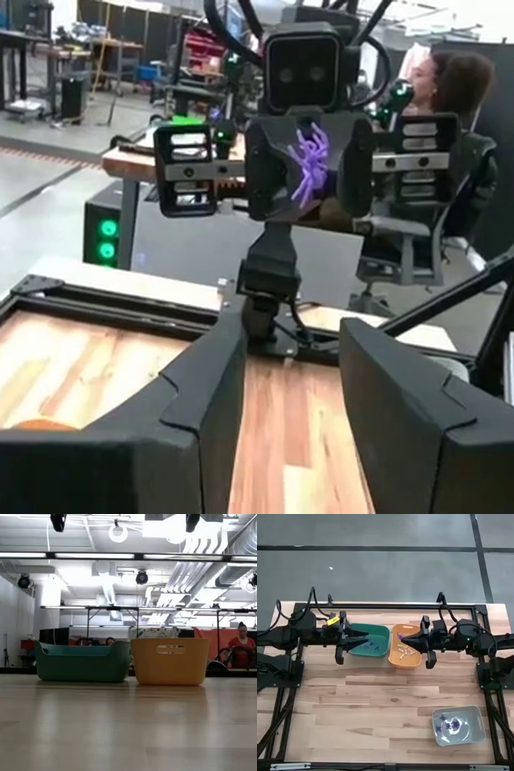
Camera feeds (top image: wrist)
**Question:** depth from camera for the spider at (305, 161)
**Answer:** 22.7 cm

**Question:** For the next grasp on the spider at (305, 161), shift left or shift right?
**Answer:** right

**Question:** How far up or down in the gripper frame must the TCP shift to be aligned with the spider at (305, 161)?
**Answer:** up 2.3 cm

